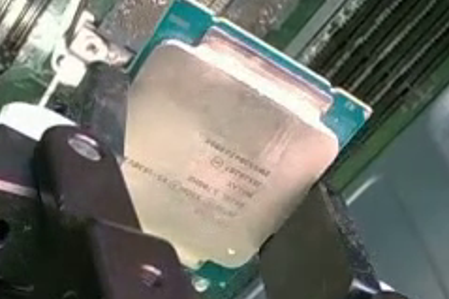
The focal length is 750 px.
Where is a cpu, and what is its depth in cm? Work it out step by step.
Pixel: (233, 143)
Opposite edges: (127, 93), (299, 199)
Span in pixels = √((299 - 127)² + (199 - 93)²) = 202 px
Real span ≈ 4.2 cm
Depth = focal length × real span / span in pixels = 750 × 4.2 / 202 = 15.6 cm
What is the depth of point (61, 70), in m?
0.27
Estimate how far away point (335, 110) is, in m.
0.15
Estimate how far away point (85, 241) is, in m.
0.09
